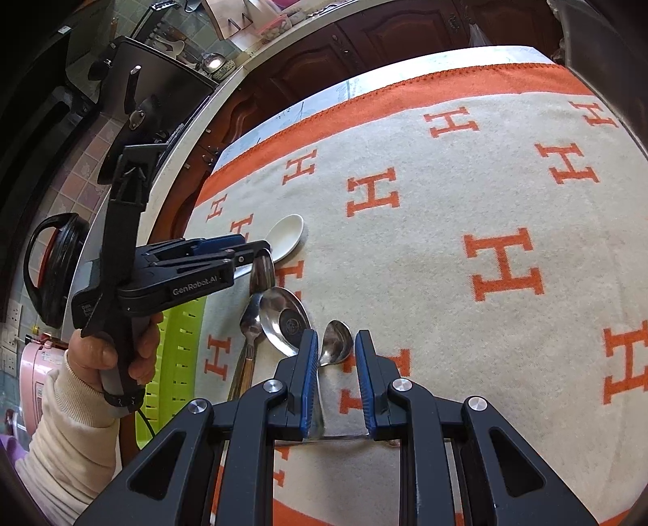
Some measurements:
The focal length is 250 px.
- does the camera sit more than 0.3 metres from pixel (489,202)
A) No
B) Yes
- A) No
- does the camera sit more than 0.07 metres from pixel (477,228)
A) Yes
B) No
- A) Yes
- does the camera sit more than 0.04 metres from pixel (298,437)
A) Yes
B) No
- A) Yes
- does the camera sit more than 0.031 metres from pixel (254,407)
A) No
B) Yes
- B) Yes
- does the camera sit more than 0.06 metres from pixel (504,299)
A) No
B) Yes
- B) Yes
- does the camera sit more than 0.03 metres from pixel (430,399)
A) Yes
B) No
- A) Yes
